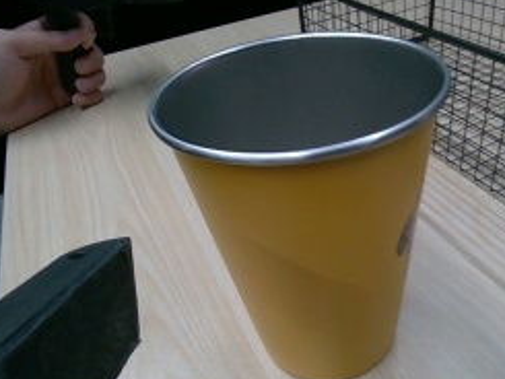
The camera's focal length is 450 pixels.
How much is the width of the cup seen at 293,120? That'd be about 6.8 cm.
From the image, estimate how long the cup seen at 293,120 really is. Around 10.4 cm, longest side.
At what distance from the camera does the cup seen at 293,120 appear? It's about 17.6 cm away.
